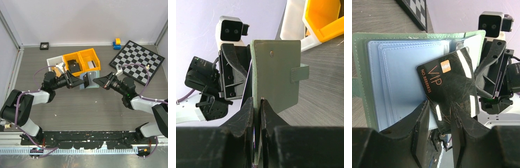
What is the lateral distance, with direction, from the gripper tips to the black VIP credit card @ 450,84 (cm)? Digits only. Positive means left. -1.2
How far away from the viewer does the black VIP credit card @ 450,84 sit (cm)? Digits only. 14.5
